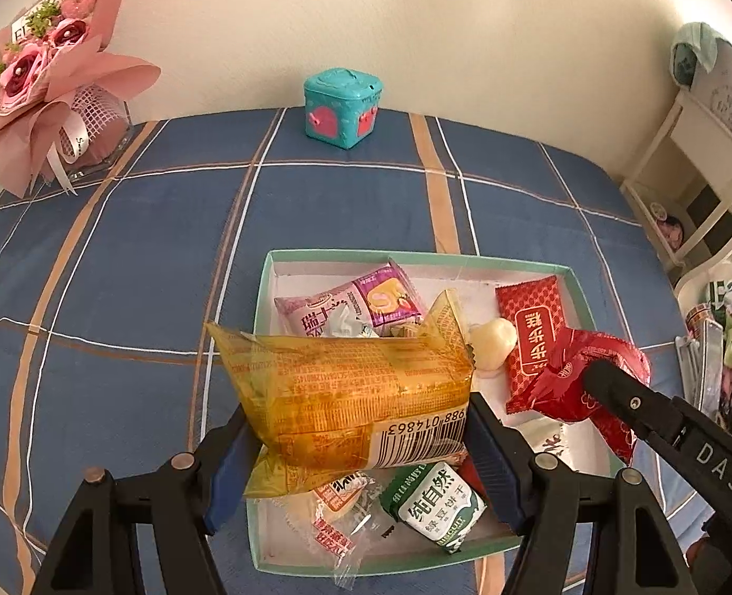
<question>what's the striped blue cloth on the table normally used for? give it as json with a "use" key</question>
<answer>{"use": "covering and protecting a table"}</answer>
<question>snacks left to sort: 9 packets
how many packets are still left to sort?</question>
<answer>9 packets</answer>
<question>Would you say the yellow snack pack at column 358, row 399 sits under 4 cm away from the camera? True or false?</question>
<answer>False</answer>
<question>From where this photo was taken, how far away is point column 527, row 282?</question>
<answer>27.6 cm</answer>
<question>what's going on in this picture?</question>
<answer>a black gripper is holding an orange-yellow snack packet over a shallow tray of wrapped snacks, while another black gripper on the right holds a red packet.</answer>
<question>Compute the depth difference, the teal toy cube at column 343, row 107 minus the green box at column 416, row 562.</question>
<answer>17.4 cm</answer>
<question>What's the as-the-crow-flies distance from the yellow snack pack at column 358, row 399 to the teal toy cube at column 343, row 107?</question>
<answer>34.0 cm</answer>
